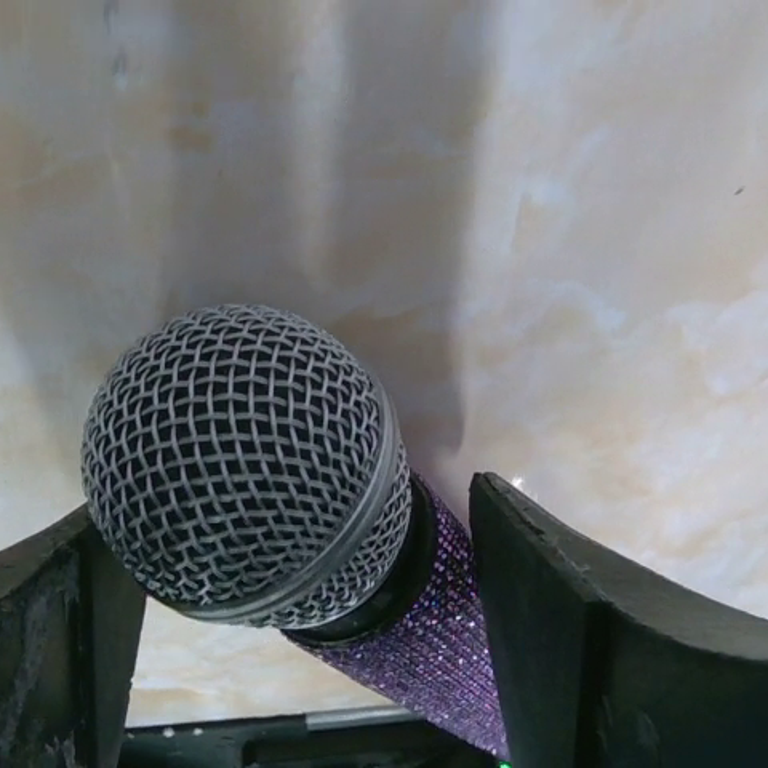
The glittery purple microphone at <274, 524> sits 5 cm from the gripper's fingertips.
